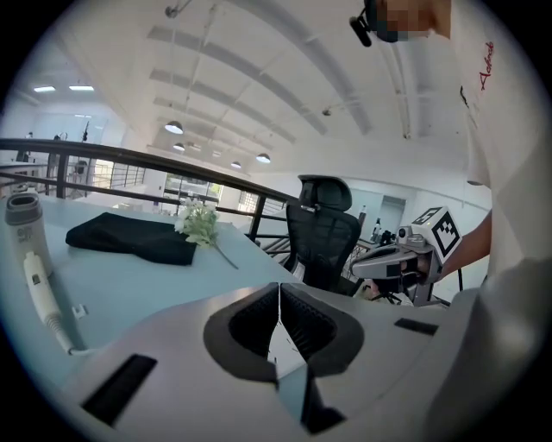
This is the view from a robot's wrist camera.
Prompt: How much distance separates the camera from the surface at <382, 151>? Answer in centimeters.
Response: 273.3 centimeters

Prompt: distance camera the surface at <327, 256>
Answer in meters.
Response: 0.671 meters

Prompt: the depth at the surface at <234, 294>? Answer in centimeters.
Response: 7.8 centimeters

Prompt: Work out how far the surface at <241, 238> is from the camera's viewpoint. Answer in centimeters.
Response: 52.3 centimeters

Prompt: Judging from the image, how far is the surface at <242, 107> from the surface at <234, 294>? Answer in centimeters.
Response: 516.0 centimeters

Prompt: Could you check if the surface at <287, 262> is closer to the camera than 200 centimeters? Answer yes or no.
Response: yes

